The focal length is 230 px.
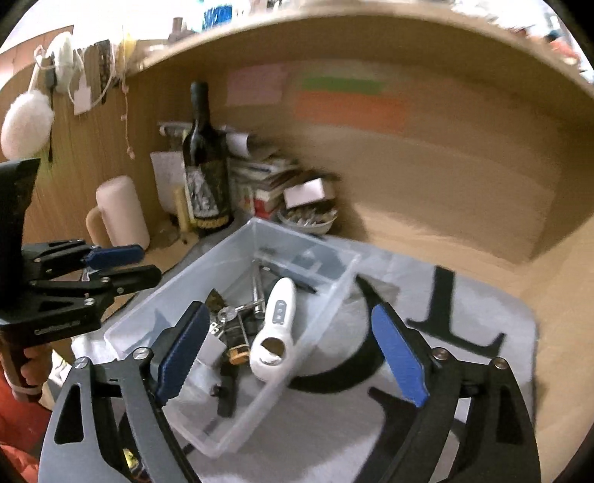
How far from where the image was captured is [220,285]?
1.004 feet

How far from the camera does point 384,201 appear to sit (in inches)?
16.24

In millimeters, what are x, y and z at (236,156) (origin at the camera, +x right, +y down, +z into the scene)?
(-109, -155, 397)

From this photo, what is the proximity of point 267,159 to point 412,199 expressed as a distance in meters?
0.28

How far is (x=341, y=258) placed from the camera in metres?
0.29

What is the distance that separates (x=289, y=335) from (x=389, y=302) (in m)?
0.16

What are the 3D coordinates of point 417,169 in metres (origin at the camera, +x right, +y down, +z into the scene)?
(0.209, -0.125, 0.353)

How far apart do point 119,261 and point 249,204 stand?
0.29 metres

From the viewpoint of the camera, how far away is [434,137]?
30.9 centimetres

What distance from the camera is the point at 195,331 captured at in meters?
0.09

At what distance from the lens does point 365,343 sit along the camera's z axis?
0.838 feet

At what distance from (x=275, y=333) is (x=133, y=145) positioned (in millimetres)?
443

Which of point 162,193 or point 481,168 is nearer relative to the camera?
point 481,168

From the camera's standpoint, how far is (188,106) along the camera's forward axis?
1.464ft

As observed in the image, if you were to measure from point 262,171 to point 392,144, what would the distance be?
229 mm

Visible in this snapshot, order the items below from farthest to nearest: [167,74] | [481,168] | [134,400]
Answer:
1. [167,74]
2. [481,168]
3. [134,400]

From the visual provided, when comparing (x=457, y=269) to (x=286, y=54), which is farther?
(x=457, y=269)

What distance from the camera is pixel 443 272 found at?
0.34 metres

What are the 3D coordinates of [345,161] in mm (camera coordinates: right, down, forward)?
(91, -149, 412)

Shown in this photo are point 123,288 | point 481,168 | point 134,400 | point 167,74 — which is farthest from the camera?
point 167,74

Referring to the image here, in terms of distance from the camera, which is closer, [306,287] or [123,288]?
[123,288]

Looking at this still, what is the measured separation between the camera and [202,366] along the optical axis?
22.1cm

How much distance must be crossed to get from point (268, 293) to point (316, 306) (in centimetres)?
6.9
